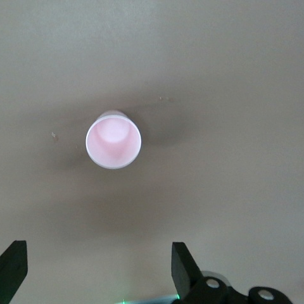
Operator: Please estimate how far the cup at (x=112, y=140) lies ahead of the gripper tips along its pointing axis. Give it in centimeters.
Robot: 25.6
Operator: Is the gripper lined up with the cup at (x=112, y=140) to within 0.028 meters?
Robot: No.
